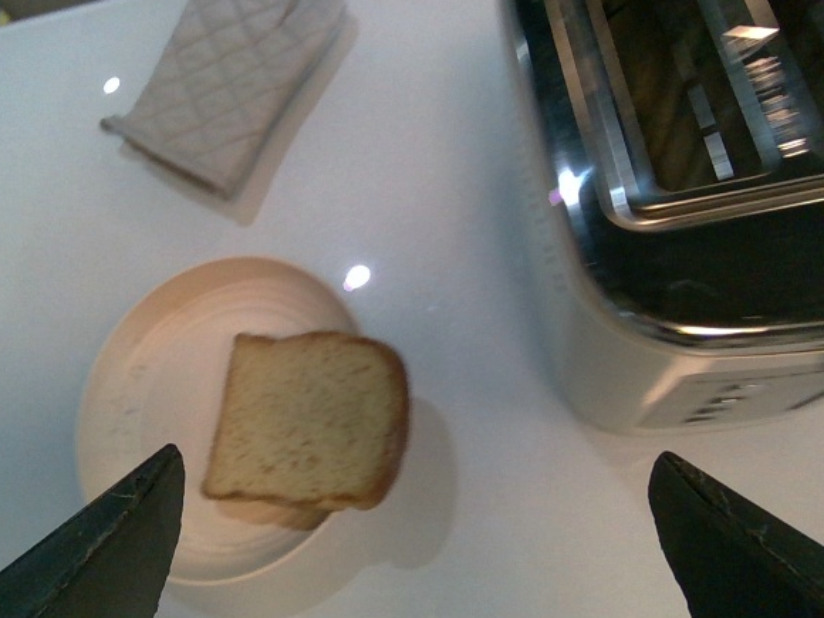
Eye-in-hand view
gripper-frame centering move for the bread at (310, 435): left by 4.4 centimeters; down by 15.0 centimeters
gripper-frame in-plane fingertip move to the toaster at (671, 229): right by 9.0 centimeters; up by 1.0 centimeters
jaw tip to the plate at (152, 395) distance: 36.6 centimeters
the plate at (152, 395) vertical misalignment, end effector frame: down by 17.8 centimeters
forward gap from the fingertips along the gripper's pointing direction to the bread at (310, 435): 19.1 centimeters
